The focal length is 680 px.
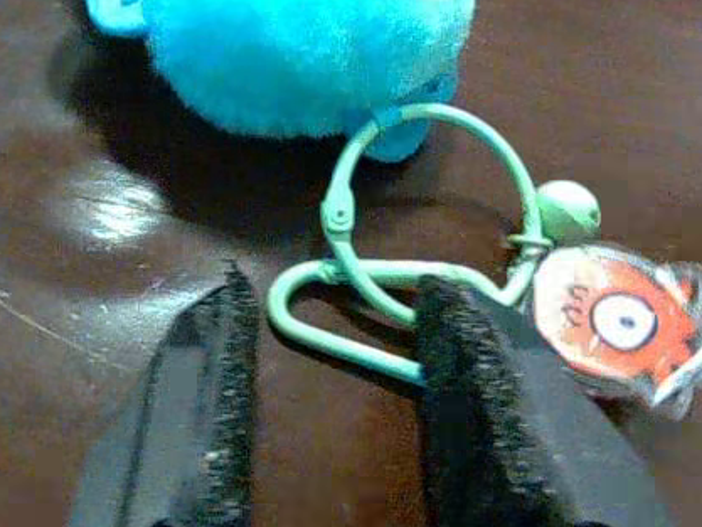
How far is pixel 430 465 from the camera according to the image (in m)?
0.107

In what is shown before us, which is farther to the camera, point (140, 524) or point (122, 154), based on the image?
point (122, 154)

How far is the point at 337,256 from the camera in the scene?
0.116 meters

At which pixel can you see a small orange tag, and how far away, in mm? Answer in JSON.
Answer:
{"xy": [618, 322], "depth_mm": 118}

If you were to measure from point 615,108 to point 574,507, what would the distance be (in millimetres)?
113

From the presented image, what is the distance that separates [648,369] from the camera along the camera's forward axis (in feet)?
0.374

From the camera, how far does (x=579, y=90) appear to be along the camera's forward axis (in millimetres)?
159

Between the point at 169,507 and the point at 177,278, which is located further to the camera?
the point at 177,278

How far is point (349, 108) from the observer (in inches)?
4.75

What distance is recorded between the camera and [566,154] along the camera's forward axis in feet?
0.483

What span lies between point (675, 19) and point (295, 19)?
0.390 ft

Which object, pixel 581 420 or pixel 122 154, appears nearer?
pixel 581 420

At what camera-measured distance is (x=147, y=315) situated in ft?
0.363

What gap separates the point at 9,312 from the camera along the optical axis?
10.5 cm

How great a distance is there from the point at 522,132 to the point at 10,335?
107mm

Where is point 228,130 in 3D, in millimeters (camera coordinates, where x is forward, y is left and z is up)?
(124, 23, 25)

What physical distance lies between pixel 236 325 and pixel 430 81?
0.209 ft

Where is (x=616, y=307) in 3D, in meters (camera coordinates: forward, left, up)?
(0.119, -0.044, -0.007)

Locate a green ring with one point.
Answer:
[413, 218]
